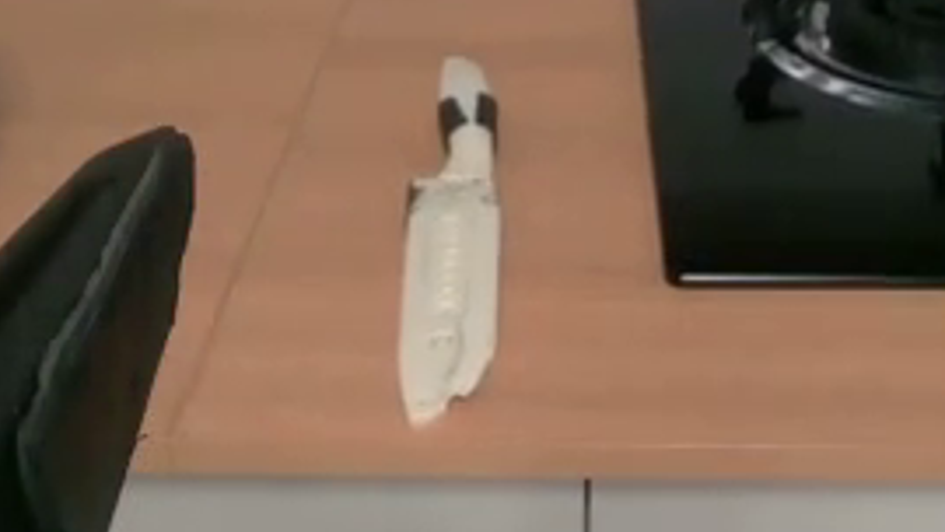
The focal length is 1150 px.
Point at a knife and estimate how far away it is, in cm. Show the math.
Pixel: (449, 243)
Endpoints: (402, 239), (500, 244)
Size in the image = √((500 − 402)² + (244 − 239)²) = 98 px
True size ≈ 3.9 cm
Distance from the camera = focal length × true size ÷ size in the image = 1150 × 3.9 ÷ 98 = 45.8 cm
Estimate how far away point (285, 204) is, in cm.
49.4
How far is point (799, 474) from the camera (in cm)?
43.9
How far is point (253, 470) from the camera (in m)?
0.43
